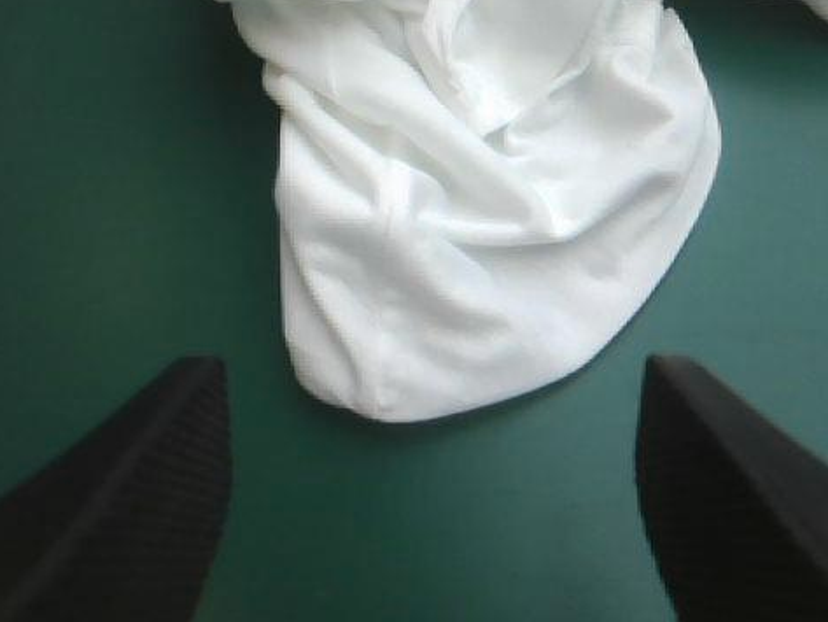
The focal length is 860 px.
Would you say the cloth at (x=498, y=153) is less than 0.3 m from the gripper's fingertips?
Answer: Yep.
